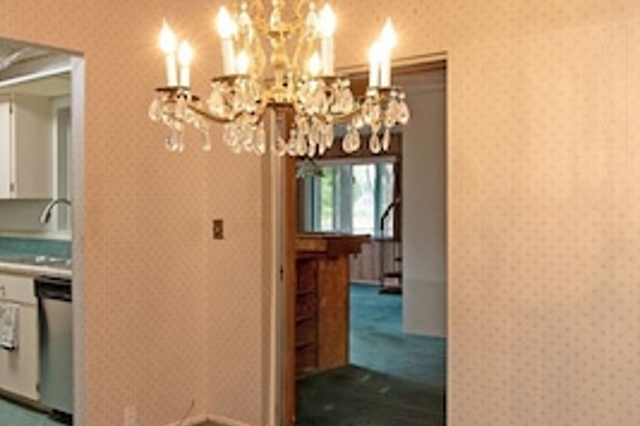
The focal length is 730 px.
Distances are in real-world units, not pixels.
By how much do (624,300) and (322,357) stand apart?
327 cm

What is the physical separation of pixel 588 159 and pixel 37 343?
3.33 meters

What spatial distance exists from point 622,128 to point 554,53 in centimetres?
41

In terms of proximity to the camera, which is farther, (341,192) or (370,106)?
(341,192)

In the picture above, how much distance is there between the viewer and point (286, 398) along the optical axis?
412 cm

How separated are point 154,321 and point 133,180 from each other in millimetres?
792

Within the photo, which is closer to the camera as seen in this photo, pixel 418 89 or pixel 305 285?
pixel 305 285

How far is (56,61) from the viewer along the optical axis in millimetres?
4957

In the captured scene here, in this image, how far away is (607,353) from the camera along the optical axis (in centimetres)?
288

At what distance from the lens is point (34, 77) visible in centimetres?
503

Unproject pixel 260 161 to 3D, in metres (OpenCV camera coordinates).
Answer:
(-0.35, -0.29, 4.16)

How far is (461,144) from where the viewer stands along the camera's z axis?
3.25 meters

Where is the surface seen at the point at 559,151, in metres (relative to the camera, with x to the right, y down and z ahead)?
(0.96, -0.24, 2.99)

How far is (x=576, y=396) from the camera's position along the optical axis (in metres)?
2.97

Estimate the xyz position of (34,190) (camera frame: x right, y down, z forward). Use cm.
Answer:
(-225, -18, 570)

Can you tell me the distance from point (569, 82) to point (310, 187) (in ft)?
29.8

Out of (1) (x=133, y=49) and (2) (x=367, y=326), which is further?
(2) (x=367, y=326)

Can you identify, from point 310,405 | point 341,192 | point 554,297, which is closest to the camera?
point 554,297

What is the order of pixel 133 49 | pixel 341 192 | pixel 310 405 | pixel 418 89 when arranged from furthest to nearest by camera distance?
pixel 341 192 → pixel 418 89 → pixel 310 405 → pixel 133 49

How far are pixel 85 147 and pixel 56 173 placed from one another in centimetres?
230

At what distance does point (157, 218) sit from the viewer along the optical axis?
160 inches

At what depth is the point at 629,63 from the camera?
2819 mm

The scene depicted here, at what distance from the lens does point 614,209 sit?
9.36 ft
